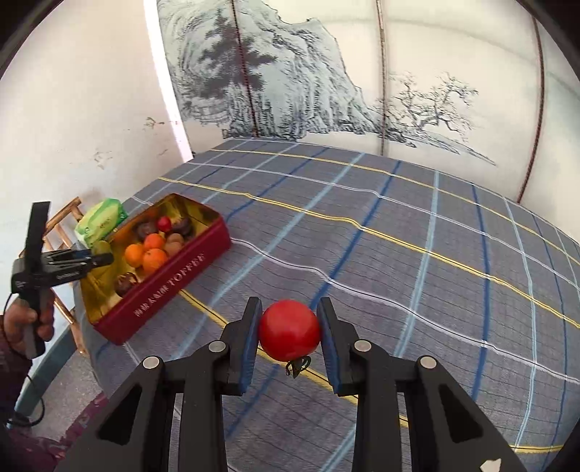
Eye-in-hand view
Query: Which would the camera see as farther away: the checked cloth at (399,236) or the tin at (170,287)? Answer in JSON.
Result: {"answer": "checked cloth"}
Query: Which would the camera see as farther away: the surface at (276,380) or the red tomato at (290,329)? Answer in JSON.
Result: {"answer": "surface at (276,380)"}
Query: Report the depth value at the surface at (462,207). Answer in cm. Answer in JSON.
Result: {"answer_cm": 33.8}
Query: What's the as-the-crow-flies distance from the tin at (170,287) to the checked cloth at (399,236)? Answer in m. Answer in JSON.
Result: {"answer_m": 0.322}
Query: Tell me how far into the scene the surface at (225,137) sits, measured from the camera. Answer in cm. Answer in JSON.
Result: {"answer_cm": 90.7}
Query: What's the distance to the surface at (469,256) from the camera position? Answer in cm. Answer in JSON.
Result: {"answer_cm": 25.0}
